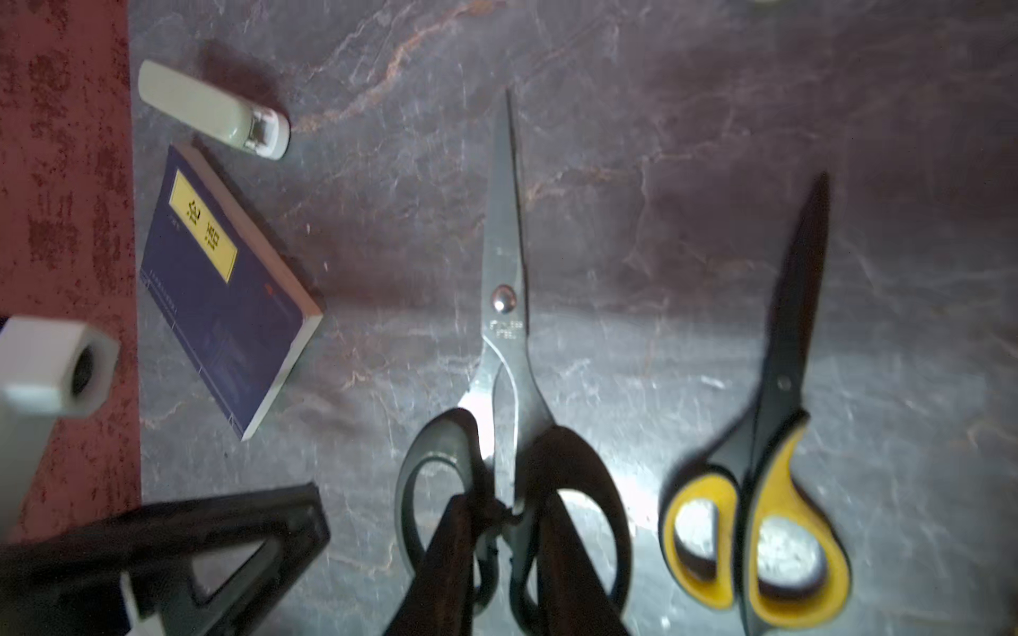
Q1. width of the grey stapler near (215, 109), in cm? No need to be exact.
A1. Around 3 cm across.

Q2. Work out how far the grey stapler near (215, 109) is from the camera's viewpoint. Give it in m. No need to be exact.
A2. That's 0.22 m.

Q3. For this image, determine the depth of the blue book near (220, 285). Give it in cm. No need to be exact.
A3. The blue book near (220, 285) sits about 27 cm away.

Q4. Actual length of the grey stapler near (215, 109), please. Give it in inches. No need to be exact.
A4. Approximately 4 in.

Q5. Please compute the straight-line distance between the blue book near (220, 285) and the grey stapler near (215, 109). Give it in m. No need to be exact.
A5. The distance is about 0.12 m.

